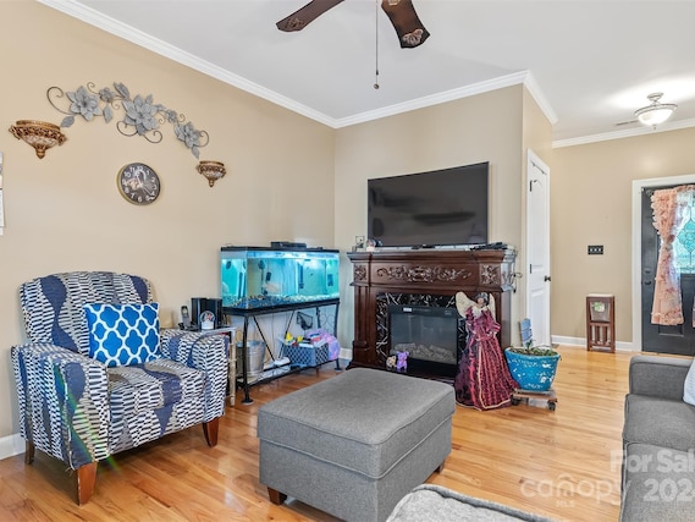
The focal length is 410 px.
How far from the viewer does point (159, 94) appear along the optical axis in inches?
116

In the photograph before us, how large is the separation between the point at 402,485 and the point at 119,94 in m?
2.86

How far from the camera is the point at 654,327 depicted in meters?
4.65

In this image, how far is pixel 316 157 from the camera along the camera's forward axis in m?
4.36

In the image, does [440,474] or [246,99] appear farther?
[246,99]

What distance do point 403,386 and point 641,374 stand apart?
42.9 inches

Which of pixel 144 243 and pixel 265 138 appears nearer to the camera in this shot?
pixel 144 243

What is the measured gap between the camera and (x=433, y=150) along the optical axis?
3885 millimetres

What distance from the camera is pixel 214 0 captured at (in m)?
2.44

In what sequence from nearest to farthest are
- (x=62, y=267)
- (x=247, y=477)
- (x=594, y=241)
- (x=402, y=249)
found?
1. (x=247, y=477)
2. (x=62, y=267)
3. (x=402, y=249)
4. (x=594, y=241)

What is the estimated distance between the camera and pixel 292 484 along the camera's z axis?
5.64 ft

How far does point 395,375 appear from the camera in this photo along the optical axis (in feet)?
7.25

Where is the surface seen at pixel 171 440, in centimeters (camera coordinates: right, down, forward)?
(-106, 108, 246)

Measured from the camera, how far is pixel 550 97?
12.7 feet

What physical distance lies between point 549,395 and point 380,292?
160 cm

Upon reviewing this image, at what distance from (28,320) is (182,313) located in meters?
0.93

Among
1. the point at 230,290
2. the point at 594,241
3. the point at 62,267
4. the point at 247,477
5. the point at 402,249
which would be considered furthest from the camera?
the point at 594,241

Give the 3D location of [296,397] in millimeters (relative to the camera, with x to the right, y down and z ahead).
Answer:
(-234, 624, 1868)

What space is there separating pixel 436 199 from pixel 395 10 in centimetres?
201

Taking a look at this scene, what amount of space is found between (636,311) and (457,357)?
2.75 metres

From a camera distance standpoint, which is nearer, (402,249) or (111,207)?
(111,207)

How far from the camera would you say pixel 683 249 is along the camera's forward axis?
14.6 feet

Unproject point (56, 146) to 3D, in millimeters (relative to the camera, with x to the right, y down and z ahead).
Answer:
(-1728, -682, 2428)
